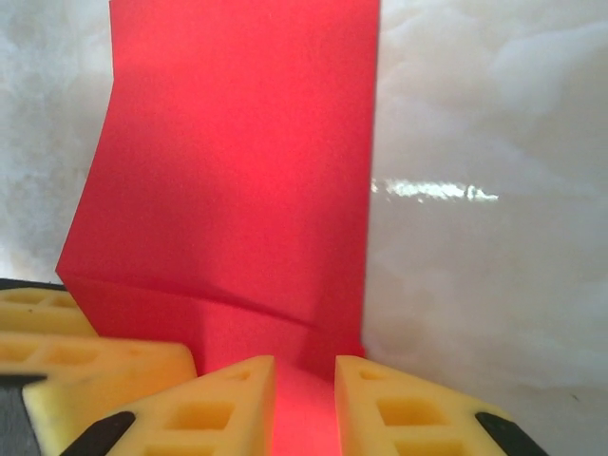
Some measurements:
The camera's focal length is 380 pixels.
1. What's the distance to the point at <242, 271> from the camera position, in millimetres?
Depth: 106 mm.
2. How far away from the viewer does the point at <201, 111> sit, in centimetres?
Depth: 10.6 cm.
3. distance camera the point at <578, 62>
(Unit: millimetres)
Close to 64 mm.
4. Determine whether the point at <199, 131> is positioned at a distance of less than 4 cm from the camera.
No
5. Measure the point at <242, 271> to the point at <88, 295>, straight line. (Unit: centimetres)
roughly 6.8 cm
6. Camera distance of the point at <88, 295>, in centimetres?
It's roughly 13.4 cm from the lens.
